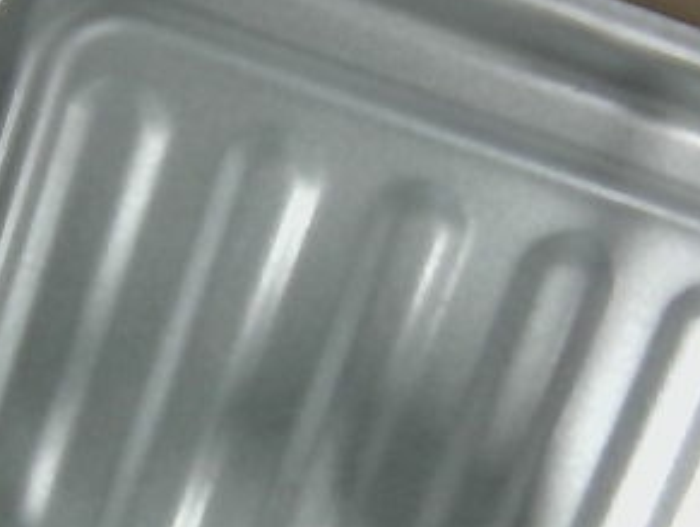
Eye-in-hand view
(1) Checking: how far is the ribbed metal tray seen at <417, 277> from my camera right now?
Solution: about 14.8 centimetres
(2) Looking at this photo, what's the depth of the spot at <263, 398>?
Solution: about 14.7 centimetres
(3) distance from camera to the spot at <489, 362>?
Solution: about 15.0 centimetres
(4) Looking at this photo, what's the depth of the spot at <537, 176>?
Solution: about 14.8 centimetres
(5) The spot at <429, 379> — depth?
Solution: about 15.0 centimetres
(6) what is distance between the ribbed metal tray seen at <417, 277> and the spot at <431, 186>
Solution: about 1.2 centimetres
(7) How far is the spot at <87, 309> from me, looking through this camera?
Solution: about 14.3 centimetres
